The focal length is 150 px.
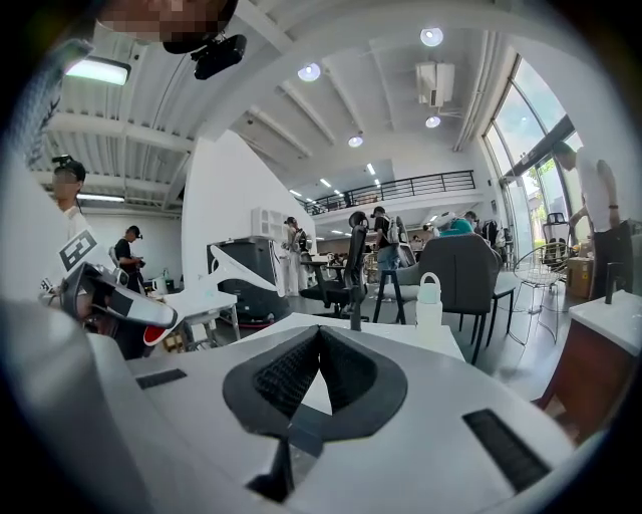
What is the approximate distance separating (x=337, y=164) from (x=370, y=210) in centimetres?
271.2

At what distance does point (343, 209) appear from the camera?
6.182 meters

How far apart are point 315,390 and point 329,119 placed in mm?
7142

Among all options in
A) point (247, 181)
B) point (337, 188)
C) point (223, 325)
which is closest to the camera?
point (223, 325)

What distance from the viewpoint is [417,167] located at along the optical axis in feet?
15.493

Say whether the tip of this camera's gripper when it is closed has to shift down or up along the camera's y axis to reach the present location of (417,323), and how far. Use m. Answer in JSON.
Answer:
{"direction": "down", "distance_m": 0.168}

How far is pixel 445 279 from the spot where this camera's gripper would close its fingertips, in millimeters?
854

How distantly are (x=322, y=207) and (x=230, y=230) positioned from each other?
5.315m

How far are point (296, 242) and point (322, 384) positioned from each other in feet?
8.632

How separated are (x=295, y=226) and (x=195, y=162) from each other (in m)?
2.026

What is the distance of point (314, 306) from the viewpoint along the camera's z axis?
7.310 ft

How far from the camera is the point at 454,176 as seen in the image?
4065 mm

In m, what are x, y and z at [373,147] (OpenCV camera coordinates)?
(2.197, -4.466, 5.399)

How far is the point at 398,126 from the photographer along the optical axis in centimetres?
451.6

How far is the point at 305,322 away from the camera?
0.647m

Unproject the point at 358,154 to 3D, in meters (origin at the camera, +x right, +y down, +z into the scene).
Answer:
(1.614, -4.294, 5.754)

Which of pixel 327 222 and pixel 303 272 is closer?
pixel 303 272

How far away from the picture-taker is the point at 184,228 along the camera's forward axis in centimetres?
128.3

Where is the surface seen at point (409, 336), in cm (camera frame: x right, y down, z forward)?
(29.5, 27.7, 42.7)

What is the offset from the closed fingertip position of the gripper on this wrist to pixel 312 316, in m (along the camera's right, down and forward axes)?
(-0.034, 0.249, 0.590)

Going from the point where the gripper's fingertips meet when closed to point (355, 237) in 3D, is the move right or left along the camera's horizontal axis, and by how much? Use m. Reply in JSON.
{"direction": "right", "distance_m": 0.276}

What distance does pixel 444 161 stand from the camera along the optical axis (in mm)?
4176

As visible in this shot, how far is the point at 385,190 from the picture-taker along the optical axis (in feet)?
18.571

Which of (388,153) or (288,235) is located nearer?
(288,235)

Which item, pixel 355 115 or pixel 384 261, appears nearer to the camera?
pixel 384 261

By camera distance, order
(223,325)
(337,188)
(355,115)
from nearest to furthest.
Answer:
1. (223,325)
2. (355,115)
3. (337,188)

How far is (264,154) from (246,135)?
1.352 meters
